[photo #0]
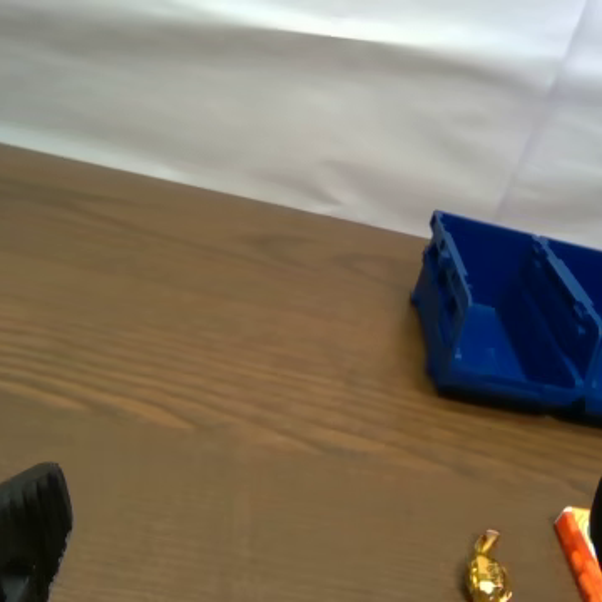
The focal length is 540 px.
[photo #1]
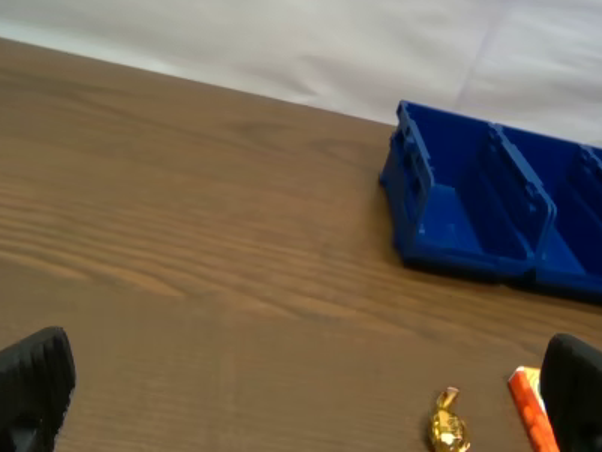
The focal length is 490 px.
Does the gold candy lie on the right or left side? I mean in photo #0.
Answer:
right
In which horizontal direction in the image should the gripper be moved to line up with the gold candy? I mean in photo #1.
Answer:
right
